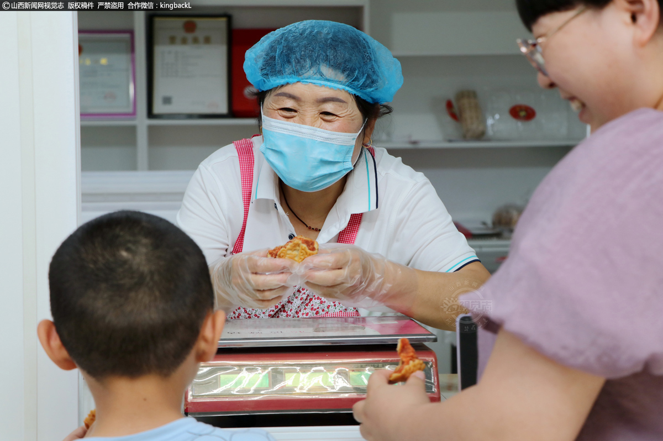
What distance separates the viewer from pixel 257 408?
846mm

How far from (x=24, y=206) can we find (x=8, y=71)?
0.21 metres

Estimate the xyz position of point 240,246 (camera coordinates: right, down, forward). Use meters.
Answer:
(-0.24, 0.07, 1.48)

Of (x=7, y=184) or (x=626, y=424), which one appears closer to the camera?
(x=626, y=424)

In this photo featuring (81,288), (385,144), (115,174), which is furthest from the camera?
(385,144)

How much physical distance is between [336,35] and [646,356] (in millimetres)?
1091

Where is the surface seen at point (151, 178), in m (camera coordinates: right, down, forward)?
(-0.71, -0.16, 2.16)

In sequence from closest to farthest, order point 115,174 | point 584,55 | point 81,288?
point 584,55 → point 81,288 → point 115,174

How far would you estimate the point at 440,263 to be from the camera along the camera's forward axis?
1.39 metres

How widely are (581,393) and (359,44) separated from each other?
109cm

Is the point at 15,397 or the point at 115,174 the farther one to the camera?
the point at 115,174

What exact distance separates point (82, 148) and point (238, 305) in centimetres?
260

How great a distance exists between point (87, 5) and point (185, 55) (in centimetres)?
247

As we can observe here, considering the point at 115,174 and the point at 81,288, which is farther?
the point at 115,174

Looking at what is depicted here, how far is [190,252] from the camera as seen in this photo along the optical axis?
2.24 feet

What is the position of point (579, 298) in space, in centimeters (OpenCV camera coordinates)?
(20, 6, 45)

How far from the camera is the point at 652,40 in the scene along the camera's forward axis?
0.50 m

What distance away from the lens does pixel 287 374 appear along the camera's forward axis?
0.86 meters

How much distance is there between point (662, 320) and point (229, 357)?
2.03 feet

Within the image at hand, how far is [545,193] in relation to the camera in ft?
1.62

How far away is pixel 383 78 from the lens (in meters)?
1.41

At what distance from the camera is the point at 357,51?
1.36 metres

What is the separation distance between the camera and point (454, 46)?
139 inches
